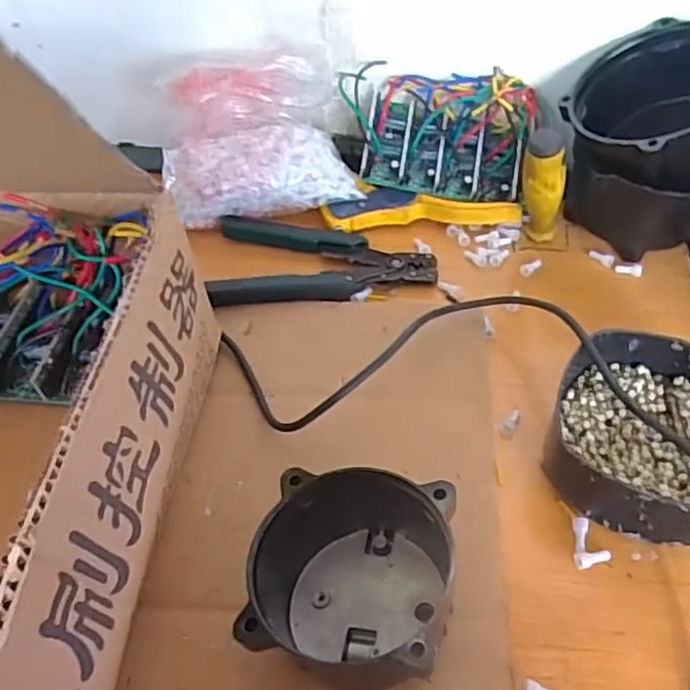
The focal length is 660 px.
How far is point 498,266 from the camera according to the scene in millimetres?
537

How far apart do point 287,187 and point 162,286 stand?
0.227 metres

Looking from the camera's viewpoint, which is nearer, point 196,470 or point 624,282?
point 196,470

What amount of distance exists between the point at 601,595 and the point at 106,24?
2.050 feet

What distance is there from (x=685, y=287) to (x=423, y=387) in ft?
0.793

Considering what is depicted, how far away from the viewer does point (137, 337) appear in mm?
336

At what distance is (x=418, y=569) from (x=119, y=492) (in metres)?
0.158

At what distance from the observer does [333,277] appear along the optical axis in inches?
20.57

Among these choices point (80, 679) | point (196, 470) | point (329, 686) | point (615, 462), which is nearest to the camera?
point (80, 679)

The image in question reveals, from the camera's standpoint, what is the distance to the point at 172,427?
0.354 meters

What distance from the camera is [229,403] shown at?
0.442 metres

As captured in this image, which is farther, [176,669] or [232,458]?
[232,458]

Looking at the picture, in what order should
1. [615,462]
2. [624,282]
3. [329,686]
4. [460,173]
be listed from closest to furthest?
[329,686]
[615,462]
[624,282]
[460,173]

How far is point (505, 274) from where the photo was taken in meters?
0.529

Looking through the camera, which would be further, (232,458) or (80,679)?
(232,458)

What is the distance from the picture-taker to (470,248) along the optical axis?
1.809ft

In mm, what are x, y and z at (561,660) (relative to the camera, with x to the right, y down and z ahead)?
(112, 163, 327)

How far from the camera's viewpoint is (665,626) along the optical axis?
1.097 ft

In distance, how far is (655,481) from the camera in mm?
358

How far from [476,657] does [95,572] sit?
189 millimetres

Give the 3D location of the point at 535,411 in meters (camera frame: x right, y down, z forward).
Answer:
(0.130, 0.045, 0.441)

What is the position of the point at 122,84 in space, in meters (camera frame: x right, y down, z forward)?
(-0.214, -0.251, 0.659)

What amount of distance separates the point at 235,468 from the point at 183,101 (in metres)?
0.322
